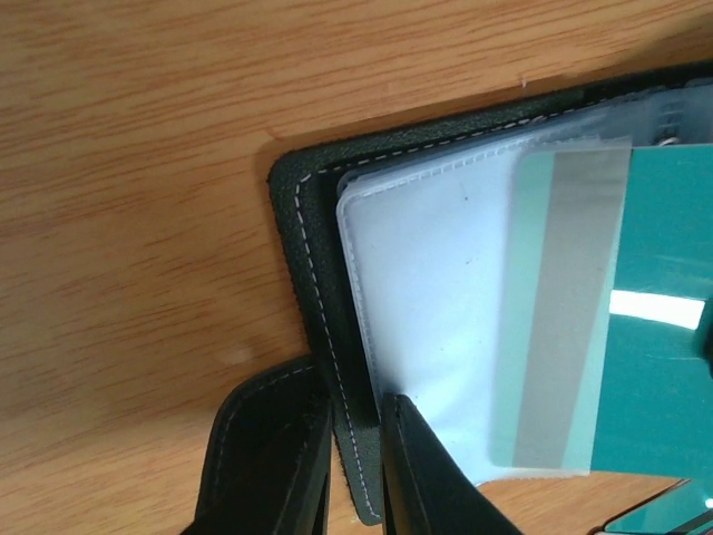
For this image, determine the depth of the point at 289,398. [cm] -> It's about 8.9 cm away.
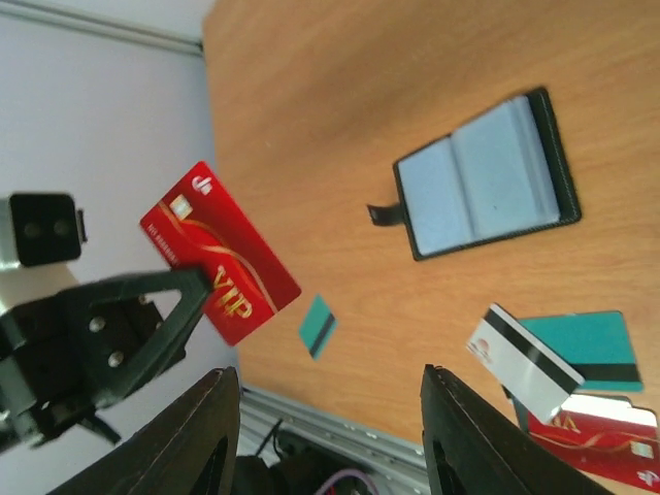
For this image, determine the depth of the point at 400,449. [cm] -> It's about 44.6 cm away.
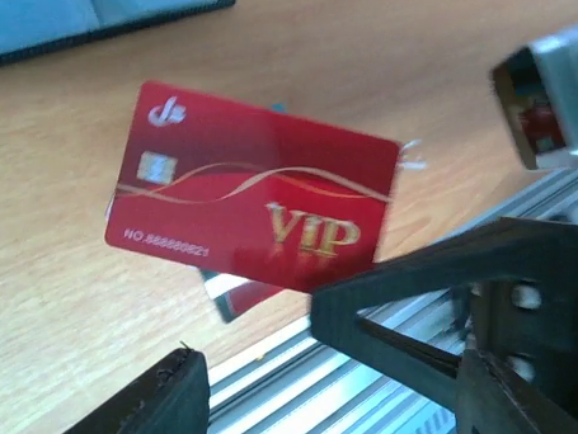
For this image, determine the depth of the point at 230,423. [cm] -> It's about 32.1 cm away.
